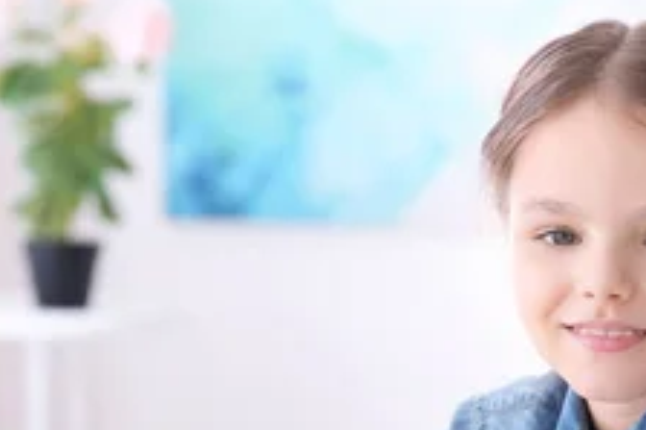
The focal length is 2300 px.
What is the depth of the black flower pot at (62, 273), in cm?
351.8
